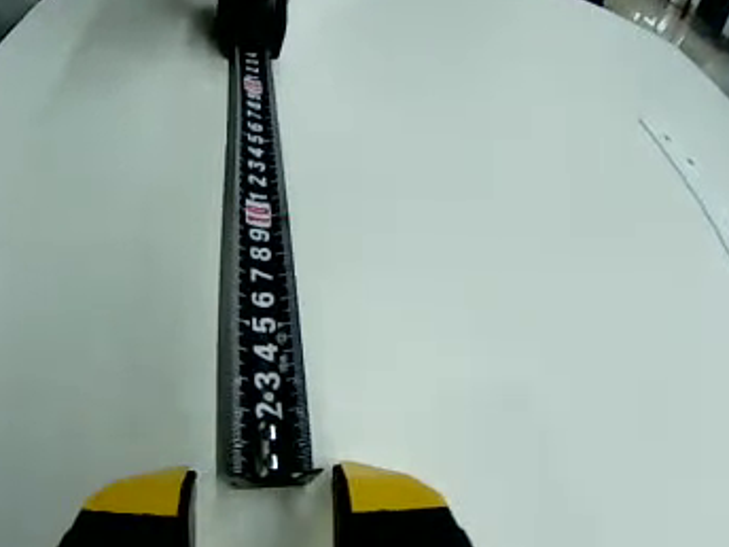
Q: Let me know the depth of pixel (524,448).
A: Estimated at 15.7cm.
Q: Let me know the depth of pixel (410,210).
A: Estimated at 21.2cm.
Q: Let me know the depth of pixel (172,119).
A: Estimated at 21.3cm.
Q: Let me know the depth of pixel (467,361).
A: Estimated at 17.2cm.
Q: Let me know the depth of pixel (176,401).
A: Estimated at 13.5cm.
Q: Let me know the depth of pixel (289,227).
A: Estimated at 17.2cm.
